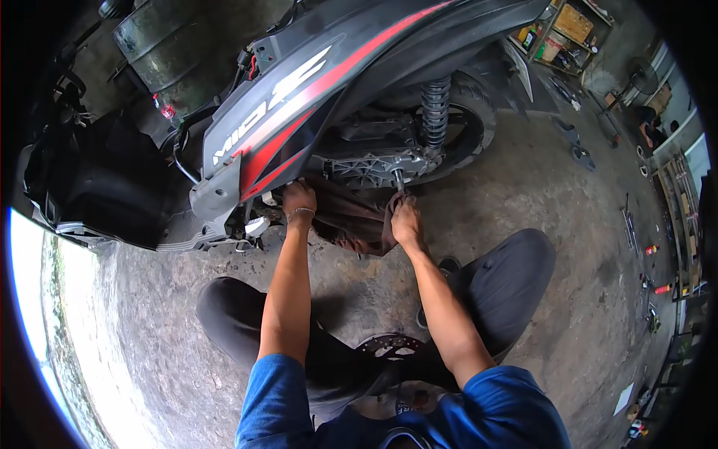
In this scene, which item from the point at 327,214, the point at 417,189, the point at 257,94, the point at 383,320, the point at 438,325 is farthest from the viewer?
the point at 417,189

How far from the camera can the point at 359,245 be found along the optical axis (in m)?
0.604

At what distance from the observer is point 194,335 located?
2.226ft

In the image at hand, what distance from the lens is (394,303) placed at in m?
0.751

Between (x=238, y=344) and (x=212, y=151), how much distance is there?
0.282m

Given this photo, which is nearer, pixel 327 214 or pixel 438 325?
pixel 438 325

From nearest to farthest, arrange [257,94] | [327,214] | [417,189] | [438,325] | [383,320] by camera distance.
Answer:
[257,94] < [438,325] < [327,214] < [383,320] < [417,189]

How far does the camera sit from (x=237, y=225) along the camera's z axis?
20.69 inches

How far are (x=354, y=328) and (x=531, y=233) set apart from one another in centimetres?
61.0

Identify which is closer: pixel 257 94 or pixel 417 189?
pixel 257 94

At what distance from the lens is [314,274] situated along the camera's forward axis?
0.776 m

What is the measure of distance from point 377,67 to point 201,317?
16.47 inches

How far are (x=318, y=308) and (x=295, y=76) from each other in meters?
0.709

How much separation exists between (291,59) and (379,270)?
2.277ft

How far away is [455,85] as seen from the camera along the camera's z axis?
1.254ft

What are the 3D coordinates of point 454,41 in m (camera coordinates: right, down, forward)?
(0.101, -0.211, 0.182)

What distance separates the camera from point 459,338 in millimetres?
327

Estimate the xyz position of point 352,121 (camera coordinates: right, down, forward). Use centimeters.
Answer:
(-2.2, -18.3, 36.9)

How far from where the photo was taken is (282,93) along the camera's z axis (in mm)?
197

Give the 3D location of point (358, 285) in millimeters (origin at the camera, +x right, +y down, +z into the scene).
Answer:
(-22, 197, 765)

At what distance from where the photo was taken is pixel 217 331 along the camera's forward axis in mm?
275

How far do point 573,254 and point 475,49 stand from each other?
109.9 cm
